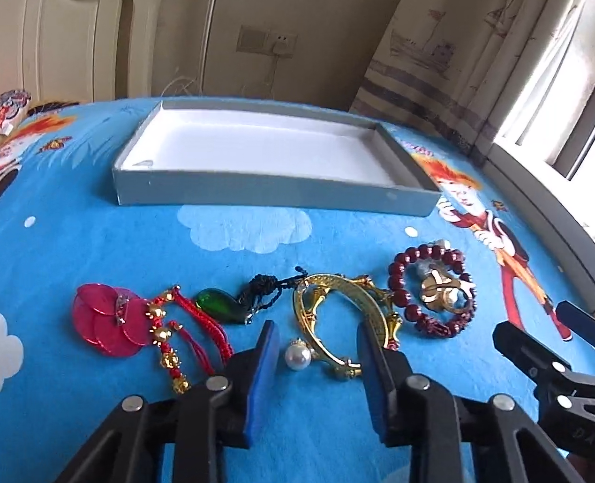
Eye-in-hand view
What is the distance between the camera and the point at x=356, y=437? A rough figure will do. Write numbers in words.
Twelve centimetres
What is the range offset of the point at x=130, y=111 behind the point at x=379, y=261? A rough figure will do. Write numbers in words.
Ten centimetres
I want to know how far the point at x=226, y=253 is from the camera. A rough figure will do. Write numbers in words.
Nineteen centimetres
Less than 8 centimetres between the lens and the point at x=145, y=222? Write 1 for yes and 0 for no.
0
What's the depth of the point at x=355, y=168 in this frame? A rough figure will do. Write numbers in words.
Thirty-one centimetres
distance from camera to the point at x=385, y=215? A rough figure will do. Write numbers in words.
Twenty-six centimetres
